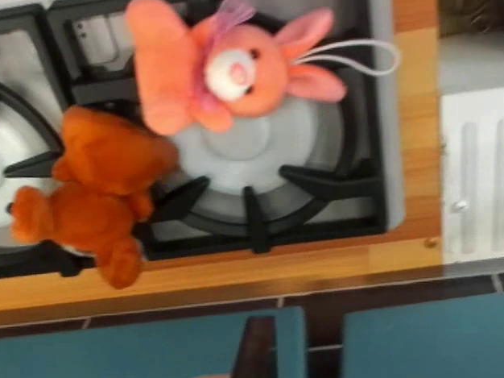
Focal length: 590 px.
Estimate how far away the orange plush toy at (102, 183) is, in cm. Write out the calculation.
True size ≈ 6.8 cm
Edge pixels: (71, 248), (133, 122)
Size in the image = √((133 − 71)² + (248 − 122)²) = 140 px
Distance from the camera = focal length × true size / size in the image = 590 × 6.8 / 140 = 28.7 cm
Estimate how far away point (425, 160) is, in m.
0.314
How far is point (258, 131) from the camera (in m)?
0.284
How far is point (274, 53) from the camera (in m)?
0.234
